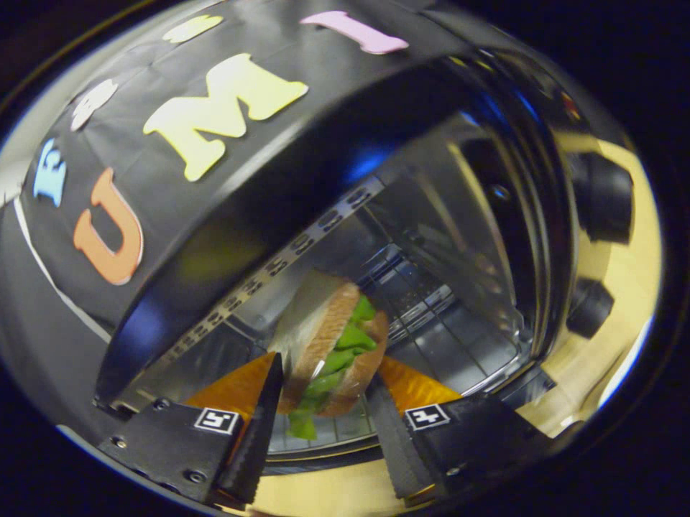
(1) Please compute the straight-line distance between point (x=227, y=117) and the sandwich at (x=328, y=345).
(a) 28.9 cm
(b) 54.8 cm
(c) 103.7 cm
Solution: b
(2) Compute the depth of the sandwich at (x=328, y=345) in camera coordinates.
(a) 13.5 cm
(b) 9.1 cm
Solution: b
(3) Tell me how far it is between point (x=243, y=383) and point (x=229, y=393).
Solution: 1.0 cm
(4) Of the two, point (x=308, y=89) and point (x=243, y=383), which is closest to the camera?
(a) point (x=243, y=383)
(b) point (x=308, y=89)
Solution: a
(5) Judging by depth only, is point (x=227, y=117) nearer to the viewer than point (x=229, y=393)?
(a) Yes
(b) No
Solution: b
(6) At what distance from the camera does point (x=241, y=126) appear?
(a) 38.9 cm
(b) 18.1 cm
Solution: a
